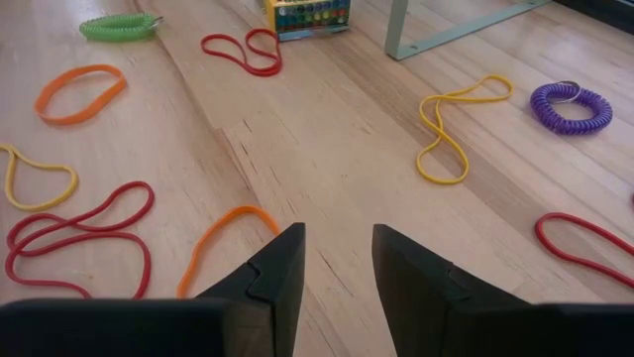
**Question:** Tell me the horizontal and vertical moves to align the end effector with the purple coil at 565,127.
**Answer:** Right by 0.160m and up by 0.014m

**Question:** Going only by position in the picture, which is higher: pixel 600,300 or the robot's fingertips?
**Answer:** The robot's fingertips

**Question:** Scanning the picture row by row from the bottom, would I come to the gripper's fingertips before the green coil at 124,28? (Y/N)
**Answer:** Y

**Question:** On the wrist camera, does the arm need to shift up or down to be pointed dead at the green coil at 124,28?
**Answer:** Up

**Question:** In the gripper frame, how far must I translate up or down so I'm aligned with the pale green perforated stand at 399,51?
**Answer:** Up by 0.063m

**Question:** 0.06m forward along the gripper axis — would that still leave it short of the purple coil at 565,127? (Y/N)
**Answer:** Y

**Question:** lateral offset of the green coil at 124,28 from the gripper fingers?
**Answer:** Left by 0.188m

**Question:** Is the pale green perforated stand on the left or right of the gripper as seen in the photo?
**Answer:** Right

